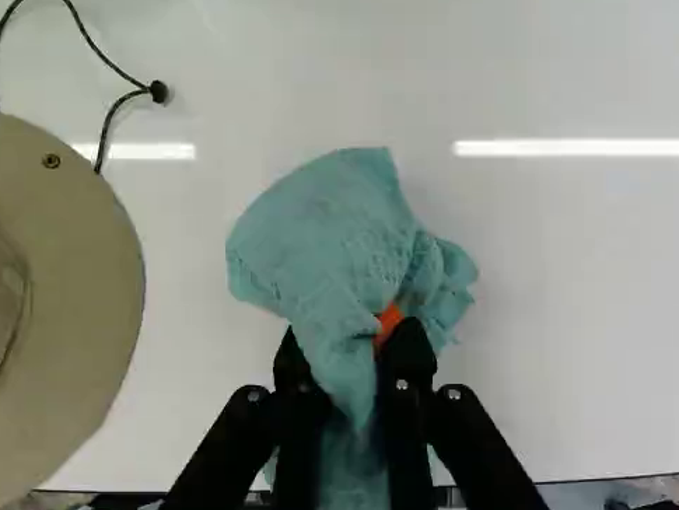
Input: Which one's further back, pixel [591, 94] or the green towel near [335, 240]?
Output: pixel [591, 94]
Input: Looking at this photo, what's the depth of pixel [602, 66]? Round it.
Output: approximately 28 cm
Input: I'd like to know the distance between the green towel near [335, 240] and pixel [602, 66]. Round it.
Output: approximately 32 cm
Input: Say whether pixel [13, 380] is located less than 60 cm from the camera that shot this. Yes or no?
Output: yes
